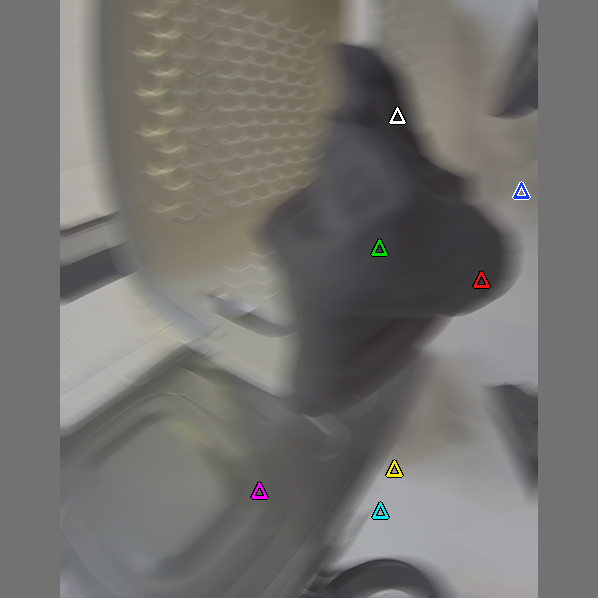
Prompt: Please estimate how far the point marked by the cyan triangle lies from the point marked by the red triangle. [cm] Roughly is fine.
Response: They're about 133 centimetres apart.

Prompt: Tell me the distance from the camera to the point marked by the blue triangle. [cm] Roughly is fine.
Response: That's 30 centimetres.

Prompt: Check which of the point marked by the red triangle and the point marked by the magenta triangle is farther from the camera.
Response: Probably the point marked by the magenta triangle.

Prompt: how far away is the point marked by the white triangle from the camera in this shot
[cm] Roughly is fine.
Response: 10 centimetres or so.

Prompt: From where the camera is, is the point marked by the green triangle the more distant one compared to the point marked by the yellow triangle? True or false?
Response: False

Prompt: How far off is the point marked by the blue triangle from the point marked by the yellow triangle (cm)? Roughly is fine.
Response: About 86 centimetres apart.

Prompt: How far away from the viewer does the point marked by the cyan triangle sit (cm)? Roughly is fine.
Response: Roughly 108 centimetres from the viewpoint.

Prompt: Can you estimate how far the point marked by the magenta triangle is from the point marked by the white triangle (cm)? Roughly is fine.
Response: roughly 41 centimetres

